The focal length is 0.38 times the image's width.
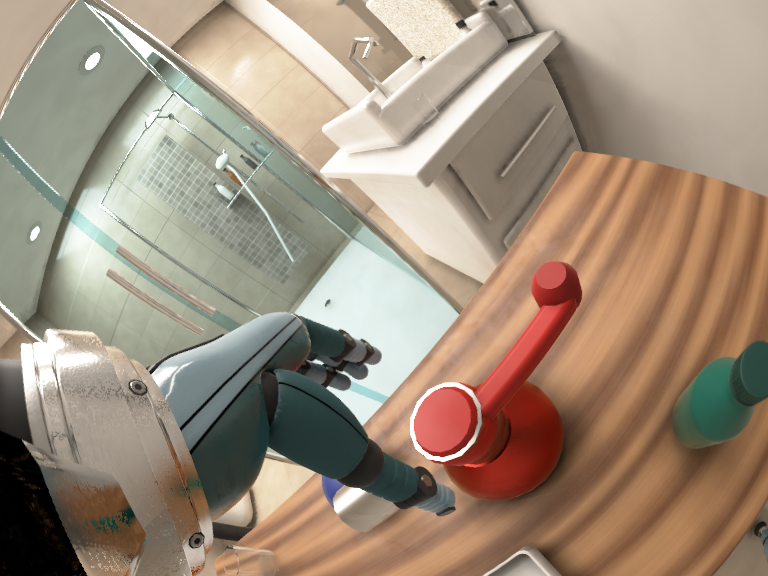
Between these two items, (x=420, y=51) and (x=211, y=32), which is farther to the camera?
(x=211, y=32)

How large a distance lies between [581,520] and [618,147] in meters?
1.31

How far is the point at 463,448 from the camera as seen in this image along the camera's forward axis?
15.6 centimetres

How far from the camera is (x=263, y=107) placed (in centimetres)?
200.1

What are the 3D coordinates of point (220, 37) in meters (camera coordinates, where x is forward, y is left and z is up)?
(1.536, 1.413, 2.165)

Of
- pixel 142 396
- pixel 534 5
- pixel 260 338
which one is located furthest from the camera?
pixel 534 5

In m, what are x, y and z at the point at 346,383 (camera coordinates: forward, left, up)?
(0.180, 0.024, -0.062)

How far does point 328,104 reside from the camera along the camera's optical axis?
87.57 inches

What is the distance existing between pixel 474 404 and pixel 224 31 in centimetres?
303.6

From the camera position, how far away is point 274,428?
0.221 ft

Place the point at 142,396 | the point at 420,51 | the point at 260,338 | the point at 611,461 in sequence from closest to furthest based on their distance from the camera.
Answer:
the point at 142,396 < the point at 260,338 < the point at 611,461 < the point at 420,51

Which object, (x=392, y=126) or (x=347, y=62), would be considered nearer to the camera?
(x=392, y=126)

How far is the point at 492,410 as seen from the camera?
162 millimetres

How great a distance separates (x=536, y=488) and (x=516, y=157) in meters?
0.84

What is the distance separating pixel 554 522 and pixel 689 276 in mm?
277

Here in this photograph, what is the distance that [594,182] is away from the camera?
323mm

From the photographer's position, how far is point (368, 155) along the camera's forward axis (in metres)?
0.93

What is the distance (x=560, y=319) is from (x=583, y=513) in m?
0.19

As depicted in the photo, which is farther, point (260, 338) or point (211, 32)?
point (211, 32)

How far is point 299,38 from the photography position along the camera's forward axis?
1.59 meters

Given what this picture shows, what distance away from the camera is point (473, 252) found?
1.04 metres

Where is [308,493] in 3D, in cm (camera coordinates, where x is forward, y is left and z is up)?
(37.3, 12.2, -33.1)

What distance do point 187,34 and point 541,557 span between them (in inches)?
129.20
